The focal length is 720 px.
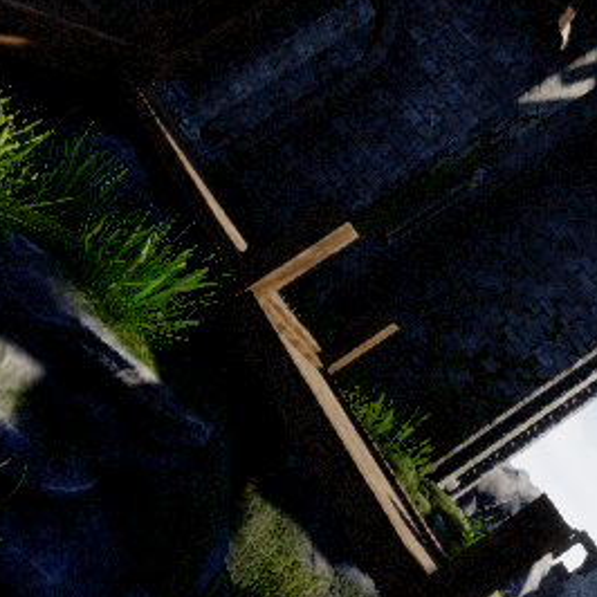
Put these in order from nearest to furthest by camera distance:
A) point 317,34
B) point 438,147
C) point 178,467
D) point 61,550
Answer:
1. point 61,550
2. point 178,467
3. point 438,147
4. point 317,34

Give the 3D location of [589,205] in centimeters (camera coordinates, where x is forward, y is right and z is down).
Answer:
(1141, 488, -157)

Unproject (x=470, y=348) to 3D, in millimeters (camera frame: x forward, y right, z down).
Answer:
(11187, 2766, 780)

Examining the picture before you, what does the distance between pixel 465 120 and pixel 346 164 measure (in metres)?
1.67

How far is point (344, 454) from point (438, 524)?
447cm

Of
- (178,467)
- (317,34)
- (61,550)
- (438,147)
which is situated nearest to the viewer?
(61,550)

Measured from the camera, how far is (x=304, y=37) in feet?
46.3

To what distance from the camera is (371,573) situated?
5.22 meters

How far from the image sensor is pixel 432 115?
9233mm

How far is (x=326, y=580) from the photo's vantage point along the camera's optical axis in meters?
8.25

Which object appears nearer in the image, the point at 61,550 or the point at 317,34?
the point at 61,550

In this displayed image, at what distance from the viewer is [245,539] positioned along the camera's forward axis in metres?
7.68

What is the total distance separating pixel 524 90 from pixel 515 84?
159 millimetres

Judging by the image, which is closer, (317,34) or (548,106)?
(548,106)

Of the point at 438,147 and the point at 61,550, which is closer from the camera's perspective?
the point at 61,550

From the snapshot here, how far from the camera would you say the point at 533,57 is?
29.9 ft

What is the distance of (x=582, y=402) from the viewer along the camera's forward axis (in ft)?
48.0

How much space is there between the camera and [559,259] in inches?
443

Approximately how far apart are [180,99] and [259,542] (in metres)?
8.96

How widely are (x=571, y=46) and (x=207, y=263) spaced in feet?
18.2

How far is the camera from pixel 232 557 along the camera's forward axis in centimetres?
755

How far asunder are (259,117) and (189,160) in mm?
12139

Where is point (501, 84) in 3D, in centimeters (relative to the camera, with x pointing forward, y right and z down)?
(912, 272, -286)
